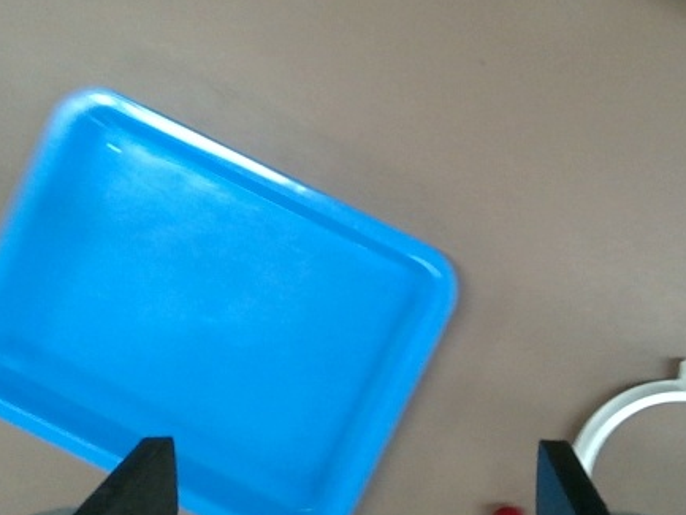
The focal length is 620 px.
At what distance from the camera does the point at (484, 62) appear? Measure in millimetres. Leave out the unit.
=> 473
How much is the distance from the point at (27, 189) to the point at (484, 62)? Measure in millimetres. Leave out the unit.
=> 363
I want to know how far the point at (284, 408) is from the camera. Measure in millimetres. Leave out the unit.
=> 502
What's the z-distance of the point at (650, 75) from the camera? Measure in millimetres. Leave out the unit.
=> 462
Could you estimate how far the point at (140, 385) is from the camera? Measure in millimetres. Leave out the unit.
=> 511
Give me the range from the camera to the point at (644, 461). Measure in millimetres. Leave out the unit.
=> 481
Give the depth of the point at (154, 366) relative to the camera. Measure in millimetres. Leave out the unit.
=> 509
